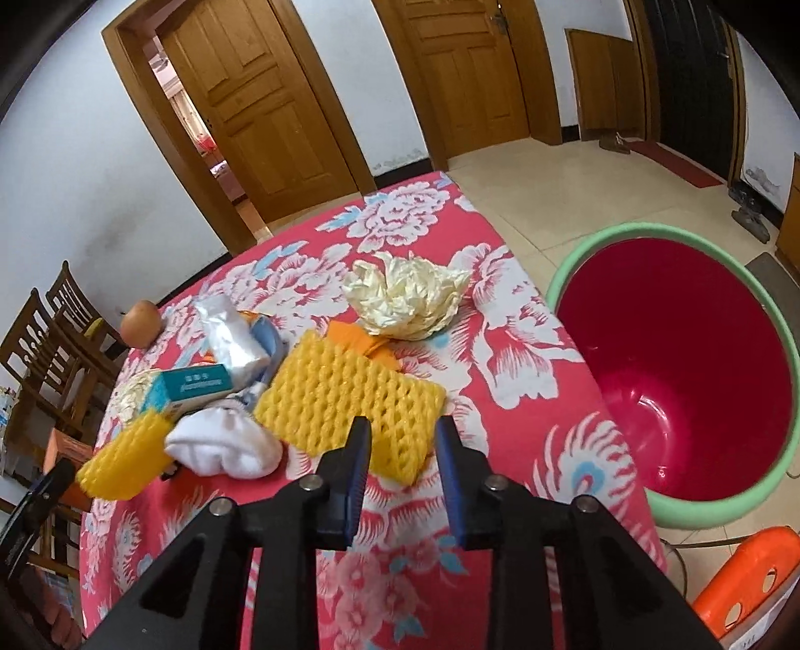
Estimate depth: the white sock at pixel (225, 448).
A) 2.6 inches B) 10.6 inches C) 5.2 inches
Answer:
C
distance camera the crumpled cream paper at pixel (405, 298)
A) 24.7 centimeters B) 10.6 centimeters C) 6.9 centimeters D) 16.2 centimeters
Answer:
D
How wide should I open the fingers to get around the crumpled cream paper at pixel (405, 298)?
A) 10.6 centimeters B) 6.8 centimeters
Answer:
B
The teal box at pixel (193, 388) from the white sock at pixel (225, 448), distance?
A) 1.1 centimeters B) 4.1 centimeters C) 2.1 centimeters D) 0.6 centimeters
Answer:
B
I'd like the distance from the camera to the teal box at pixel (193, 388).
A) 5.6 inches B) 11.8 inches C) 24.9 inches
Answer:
A
